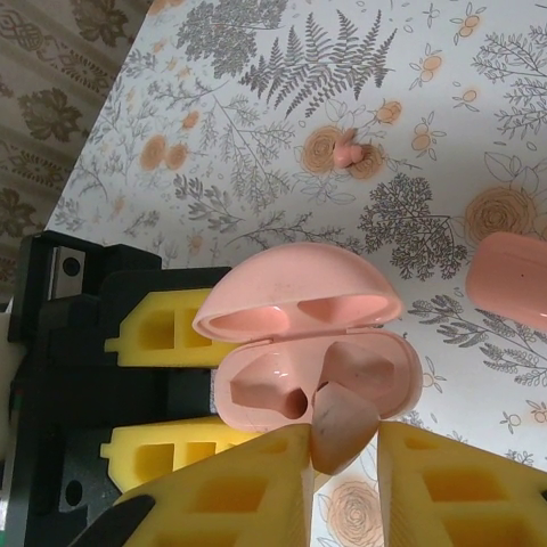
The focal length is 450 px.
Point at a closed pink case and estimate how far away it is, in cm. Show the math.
Pixel: (531, 279)
Edges: (516, 322), (543, 241)
Size in pixels = sqrt((543 - 516)**2 + (322 - 241)**2) = 85 px
Physical size ~ 4.4 cm
Distance from the camera = focal length * physical size / size in pixels = 450 * 4.4 / 85 = 23.3 cm
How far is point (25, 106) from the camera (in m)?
0.543
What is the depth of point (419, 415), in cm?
25.8
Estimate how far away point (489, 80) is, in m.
0.287
